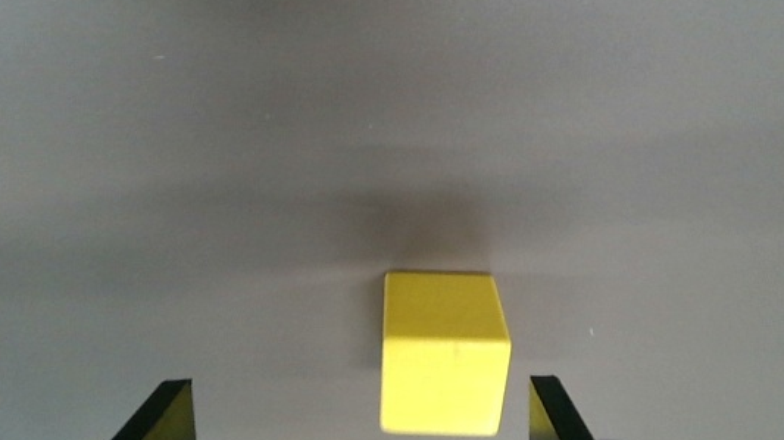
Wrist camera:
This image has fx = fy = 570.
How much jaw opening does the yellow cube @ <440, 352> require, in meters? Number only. 0.048
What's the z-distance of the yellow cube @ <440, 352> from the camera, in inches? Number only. 8.5
